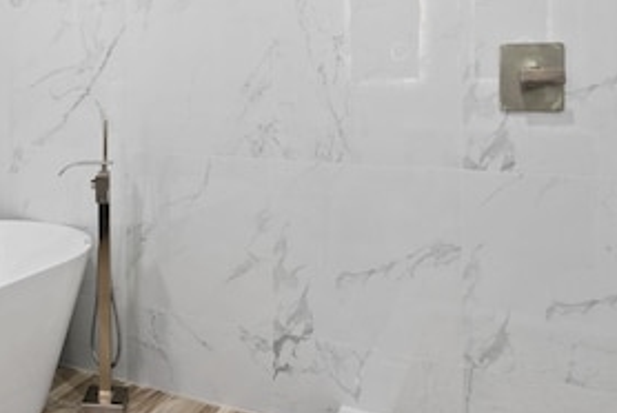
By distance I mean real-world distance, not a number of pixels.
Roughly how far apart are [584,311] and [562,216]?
0.94 feet

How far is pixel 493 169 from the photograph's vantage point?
7.17 feet

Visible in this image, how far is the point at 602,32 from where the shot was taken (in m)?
2.05

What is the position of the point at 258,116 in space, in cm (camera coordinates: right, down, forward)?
(-19, -34, 236)

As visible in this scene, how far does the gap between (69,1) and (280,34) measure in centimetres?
98

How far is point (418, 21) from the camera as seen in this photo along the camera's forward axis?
2170 millimetres

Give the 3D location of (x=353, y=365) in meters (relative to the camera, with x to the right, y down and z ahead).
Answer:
(0.13, 0.54, 2.42)

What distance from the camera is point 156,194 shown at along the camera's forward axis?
2.51 meters

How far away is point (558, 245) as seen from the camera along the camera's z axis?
2.18 m

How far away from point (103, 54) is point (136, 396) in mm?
1409

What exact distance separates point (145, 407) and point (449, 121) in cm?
155

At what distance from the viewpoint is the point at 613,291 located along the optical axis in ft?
7.11

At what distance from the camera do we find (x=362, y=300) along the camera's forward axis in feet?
7.77

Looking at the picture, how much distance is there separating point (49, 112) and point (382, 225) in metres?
1.48

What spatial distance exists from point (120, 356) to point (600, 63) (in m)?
2.04

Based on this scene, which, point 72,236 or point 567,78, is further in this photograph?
point 72,236

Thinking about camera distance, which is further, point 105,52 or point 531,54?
point 105,52

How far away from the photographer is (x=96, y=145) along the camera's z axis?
2.56m

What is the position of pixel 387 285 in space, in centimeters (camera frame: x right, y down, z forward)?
(24, 25, 233)

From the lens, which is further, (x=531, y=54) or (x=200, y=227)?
(x=200, y=227)

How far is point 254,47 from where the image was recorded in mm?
2321
